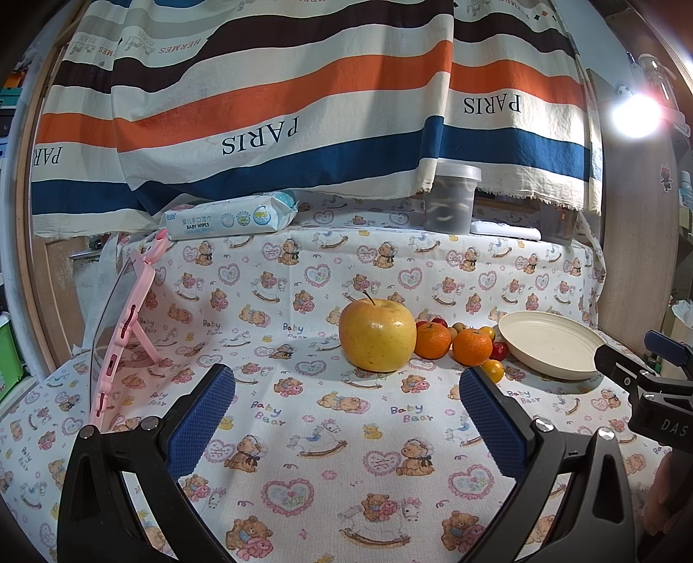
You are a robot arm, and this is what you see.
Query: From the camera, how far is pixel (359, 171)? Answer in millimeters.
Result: 377
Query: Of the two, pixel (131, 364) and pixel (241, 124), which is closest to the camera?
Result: pixel (131, 364)
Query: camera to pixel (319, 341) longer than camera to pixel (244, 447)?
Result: Yes.
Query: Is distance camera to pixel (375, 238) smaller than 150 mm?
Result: No.
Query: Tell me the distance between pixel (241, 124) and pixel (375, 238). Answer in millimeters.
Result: 265
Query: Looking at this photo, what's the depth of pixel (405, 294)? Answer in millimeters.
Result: 381
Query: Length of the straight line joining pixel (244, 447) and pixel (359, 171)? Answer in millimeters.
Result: 380
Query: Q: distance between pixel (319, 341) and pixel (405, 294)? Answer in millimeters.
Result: 140
